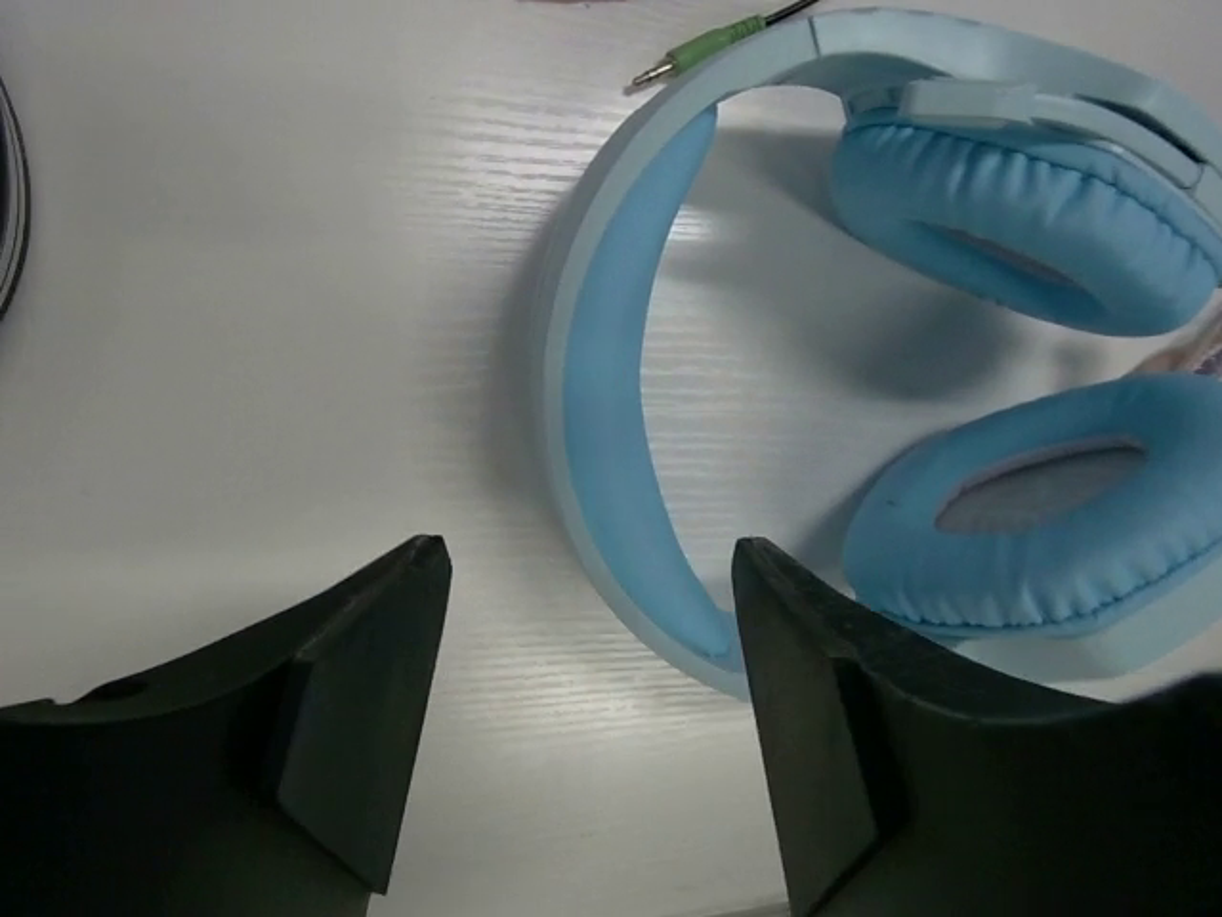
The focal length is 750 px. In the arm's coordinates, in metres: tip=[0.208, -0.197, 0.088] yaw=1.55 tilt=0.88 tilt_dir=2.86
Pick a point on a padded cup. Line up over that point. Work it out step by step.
Padded cup: at (1066, 574)
Where the gripper would land: (516, 510)
Gap right in the picture ≈ 0.119 m
Gap up in the picture ≈ -0.011 m
Picture right, in the arm's axes = (cos(yaw), sin(yaw)) = (cos(1.55), sin(1.55)) = (0.021, 1.000)
Picture up, in the arm's axes = (-sin(yaw), cos(yaw)) = (-1.000, 0.021)
Move = gap right × picture right + gap up × picture up = 0.119 × (0.021, 1.000) + (-0.011) × (-1.000, 0.021) = (0.013, 0.119) m
Target = tip + move = (0.208, -0.197) + (0.013, 0.119) = (0.221, -0.078) m
Distance to move = √(0.013² + 0.119²) = 0.120 m
Lined up already (within 0.02 m)? 0.120 ≥ 0.02, so no
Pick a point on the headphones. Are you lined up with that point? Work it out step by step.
Headphones: at (1016, 167)
Where the gripper would land: (516, 510)
Gap right in the picture ≈ 0.104 m
Gap up in the picture ≈ 0.086 m
Picture right, in the arm's axes = (cos(yaw), sin(yaw)) = (cos(1.55), sin(1.55)) = (0.021, 1.000)
Picture up, in the arm's axes = (-sin(yaw), cos(yaw)) = (-1.000, 0.021)
Move = gap right × picture right + gap up × picture up = 0.104 × (0.021, 1.000) + 0.086 × (-1.000, 0.021) = (-0.084, 0.106) m
Target = tip + move = (0.208, -0.197) + (-0.084, 0.106) = (0.124, -0.091) m
Distance to move = √((-0.084)² + 0.106²) = 0.135 m
Lined up (within 0.02 m)? 0.135 ≥ 0.02, so no
